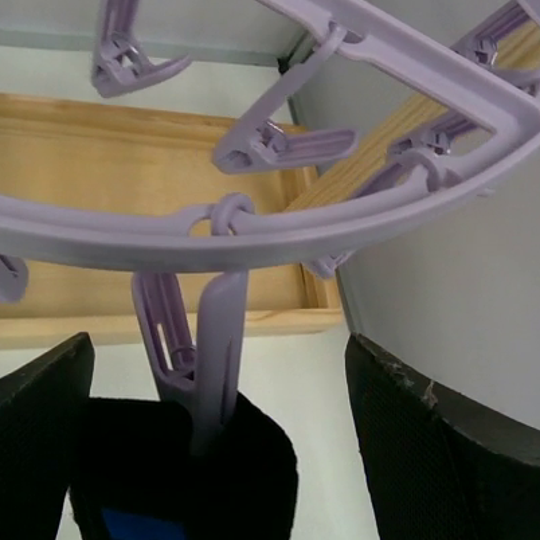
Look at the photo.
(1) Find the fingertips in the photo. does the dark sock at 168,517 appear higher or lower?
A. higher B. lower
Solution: B. lower
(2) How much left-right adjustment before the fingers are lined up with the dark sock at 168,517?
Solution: Left by 0.012 meters.
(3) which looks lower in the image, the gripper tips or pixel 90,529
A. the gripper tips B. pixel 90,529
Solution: B. pixel 90,529
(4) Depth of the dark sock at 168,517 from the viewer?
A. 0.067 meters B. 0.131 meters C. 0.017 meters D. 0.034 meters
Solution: B. 0.131 meters
